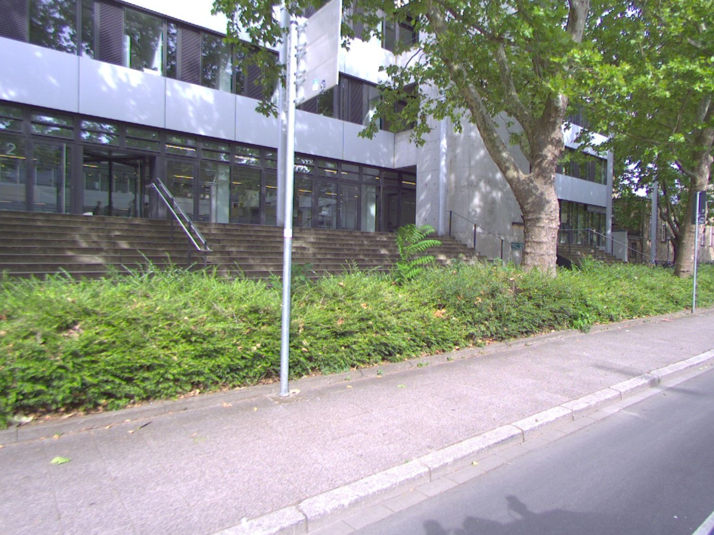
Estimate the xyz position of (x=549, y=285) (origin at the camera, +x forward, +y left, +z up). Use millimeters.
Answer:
(7778, -3254, -301)

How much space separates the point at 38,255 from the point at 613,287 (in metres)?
12.4

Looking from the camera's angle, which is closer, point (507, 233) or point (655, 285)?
point (655, 285)

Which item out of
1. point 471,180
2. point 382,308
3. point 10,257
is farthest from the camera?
point 471,180

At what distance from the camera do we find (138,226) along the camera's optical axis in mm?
11883

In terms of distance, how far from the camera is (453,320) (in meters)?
6.70

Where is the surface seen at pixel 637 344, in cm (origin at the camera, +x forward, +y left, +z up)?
(759, -464, -123)

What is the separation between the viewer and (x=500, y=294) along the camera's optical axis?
7.45m

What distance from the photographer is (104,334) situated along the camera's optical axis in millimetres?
4025

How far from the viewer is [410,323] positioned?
239 inches

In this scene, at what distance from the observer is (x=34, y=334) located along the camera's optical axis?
12.8 feet

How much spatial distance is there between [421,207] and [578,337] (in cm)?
1397

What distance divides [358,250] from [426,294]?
26.8ft

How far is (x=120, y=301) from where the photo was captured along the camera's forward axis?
499cm

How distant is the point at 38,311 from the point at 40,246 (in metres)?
6.58

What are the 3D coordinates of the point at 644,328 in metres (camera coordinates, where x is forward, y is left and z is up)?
(9.23, -5.80, -1.18)

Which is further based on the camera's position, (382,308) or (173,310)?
(382,308)

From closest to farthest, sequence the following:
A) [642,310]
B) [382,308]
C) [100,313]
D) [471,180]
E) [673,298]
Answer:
1. [100,313]
2. [382,308]
3. [642,310]
4. [673,298]
5. [471,180]

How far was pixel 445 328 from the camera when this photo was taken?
6.40 meters

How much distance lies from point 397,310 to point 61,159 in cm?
1335

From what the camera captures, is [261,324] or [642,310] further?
[642,310]

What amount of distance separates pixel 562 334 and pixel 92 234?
9.97 m

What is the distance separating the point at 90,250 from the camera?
1012 centimetres
